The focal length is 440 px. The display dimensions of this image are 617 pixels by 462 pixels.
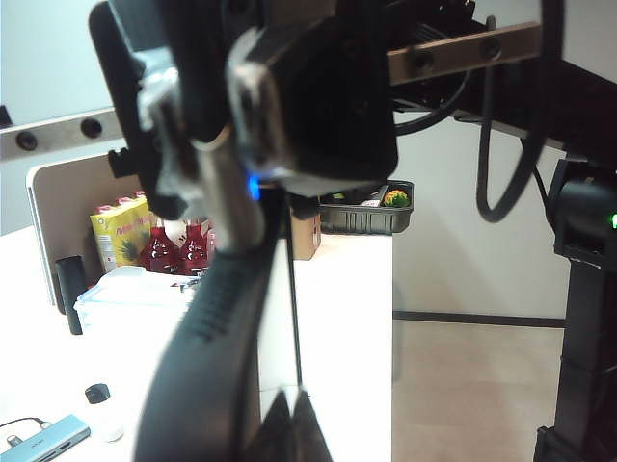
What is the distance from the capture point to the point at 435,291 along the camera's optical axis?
2.411 m

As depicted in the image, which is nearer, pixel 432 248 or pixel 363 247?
pixel 363 247

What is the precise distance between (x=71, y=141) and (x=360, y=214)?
1.403m

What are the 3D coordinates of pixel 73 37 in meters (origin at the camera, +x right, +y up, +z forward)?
(-1.099, 0.884, 1.984)

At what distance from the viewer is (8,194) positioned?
2363mm

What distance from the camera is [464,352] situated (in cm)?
216.7

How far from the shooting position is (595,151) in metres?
0.307

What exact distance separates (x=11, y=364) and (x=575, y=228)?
0.934 m

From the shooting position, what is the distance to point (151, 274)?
86.8cm

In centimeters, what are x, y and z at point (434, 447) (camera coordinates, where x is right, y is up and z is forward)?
(42.3, -77.5, 158.4)

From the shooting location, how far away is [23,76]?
2094mm

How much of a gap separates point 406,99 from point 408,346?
211.9 centimetres

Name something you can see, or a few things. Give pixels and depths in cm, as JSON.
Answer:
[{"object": "black phone", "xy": [70, 293], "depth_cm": 89.4}]

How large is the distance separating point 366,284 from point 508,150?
1.263 meters

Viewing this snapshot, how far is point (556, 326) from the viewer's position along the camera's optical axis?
92.46 inches

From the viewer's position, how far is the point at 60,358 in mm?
832

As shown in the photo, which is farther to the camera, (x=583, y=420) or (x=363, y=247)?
(x=363, y=247)

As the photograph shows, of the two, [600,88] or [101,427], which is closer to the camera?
[600,88]
